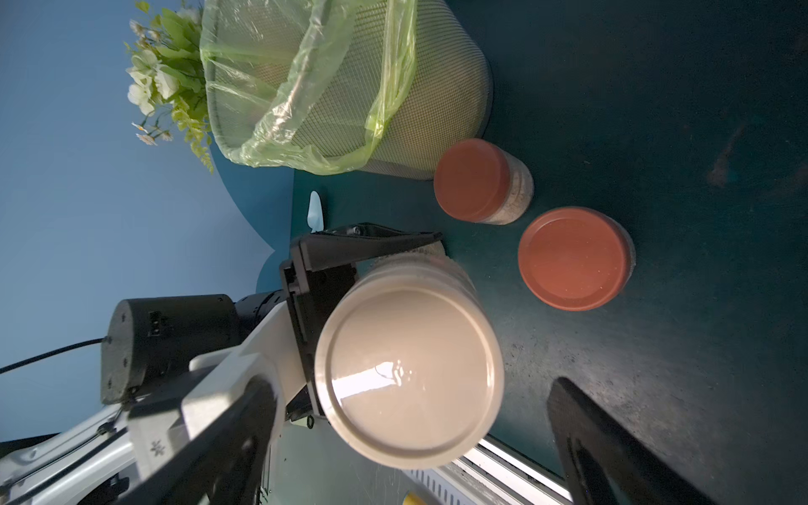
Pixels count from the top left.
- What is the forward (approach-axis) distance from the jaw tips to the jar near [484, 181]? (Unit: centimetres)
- 22.0cm along the approach axis.
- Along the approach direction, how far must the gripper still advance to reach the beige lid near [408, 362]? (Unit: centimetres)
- 1.8cm along the approach axis.
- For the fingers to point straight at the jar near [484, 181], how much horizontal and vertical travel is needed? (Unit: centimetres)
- It needs 7.9cm to the right and 0.6cm up.
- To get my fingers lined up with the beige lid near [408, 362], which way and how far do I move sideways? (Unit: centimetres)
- That's 0.1cm to the right.
